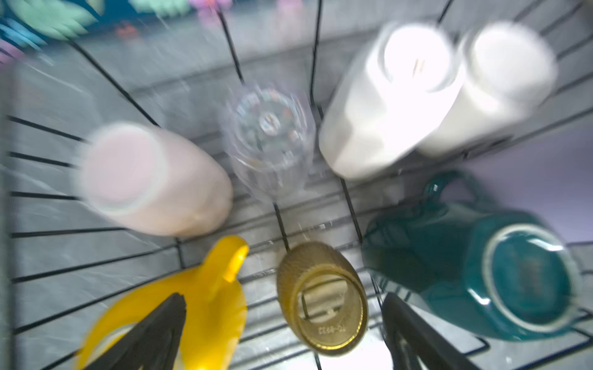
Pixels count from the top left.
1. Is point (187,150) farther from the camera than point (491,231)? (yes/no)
Yes
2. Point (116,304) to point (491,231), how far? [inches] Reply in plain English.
Between point (116,304) and point (491,231), the distance is 8.0 inches.
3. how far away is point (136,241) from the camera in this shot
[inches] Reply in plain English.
Point (136,241) is at a depth of 9.3 inches.
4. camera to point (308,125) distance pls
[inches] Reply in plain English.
The camera depth at point (308,125) is 5.7 inches.
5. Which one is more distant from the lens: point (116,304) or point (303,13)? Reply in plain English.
Looking at point (116,304) and point (303,13), the one further back is point (303,13).
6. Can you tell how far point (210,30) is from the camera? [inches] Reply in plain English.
The estimated depth of point (210,30) from the camera is 11.8 inches.
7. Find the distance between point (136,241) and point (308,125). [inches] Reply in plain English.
The segment joining point (136,241) and point (308,125) has a length of 9.0 inches.
